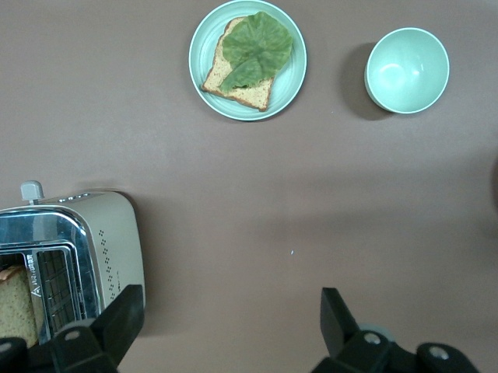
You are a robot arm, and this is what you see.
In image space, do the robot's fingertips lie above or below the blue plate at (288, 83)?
below
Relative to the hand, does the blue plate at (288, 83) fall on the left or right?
right
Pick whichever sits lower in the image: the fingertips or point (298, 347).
point (298, 347)
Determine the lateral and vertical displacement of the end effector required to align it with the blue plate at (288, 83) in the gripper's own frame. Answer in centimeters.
7.4 cm right, 21.5 cm up
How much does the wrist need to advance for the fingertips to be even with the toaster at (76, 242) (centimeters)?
21.4 cm
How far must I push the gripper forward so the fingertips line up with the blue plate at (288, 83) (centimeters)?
38.0 cm
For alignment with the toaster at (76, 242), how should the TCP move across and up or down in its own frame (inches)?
8.4 in left, 0.9 in down
